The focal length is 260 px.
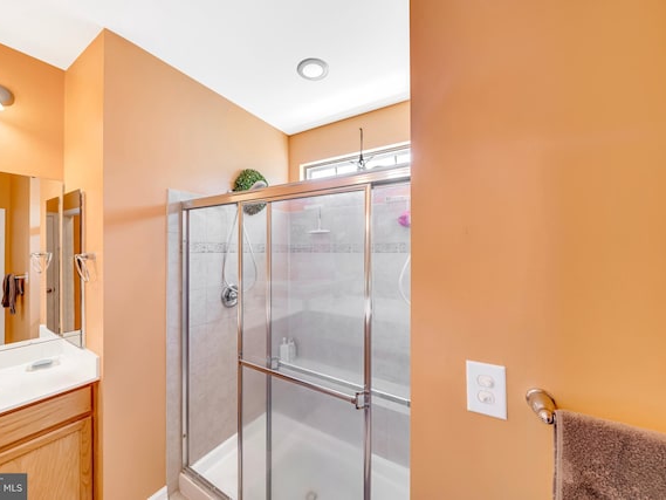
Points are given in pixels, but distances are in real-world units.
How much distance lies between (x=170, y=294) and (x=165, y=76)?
4.47 ft

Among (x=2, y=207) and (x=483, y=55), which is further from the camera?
(x=2, y=207)

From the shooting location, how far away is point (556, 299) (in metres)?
0.64

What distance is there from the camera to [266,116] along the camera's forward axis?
2305 millimetres

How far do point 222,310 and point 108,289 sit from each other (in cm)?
72

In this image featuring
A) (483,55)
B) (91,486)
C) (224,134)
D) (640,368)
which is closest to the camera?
(640,368)

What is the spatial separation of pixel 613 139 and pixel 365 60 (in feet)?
4.86

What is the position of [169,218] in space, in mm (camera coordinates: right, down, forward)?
(-1040, -198, 1615)

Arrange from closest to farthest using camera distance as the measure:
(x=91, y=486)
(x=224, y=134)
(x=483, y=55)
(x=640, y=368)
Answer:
(x=640, y=368), (x=483, y=55), (x=91, y=486), (x=224, y=134)

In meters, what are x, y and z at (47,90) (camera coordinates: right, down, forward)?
(-1.74, -0.96, 1.52)

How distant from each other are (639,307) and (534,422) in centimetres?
34

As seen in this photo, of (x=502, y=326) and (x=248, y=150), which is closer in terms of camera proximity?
(x=502, y=326)

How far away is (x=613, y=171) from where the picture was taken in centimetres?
59

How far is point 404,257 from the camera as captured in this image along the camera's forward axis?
1.75m

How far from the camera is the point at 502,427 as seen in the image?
0.69 meters

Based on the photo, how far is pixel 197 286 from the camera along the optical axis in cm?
176

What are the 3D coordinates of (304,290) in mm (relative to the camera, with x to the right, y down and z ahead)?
(-225, 313, 2002)

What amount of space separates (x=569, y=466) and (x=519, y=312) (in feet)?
1.02

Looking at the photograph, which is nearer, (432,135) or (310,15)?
(432,135)

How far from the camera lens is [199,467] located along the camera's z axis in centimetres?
171

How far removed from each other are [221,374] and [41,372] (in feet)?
3.13

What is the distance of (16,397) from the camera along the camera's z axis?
1.11 metres

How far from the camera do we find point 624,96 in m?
0.59
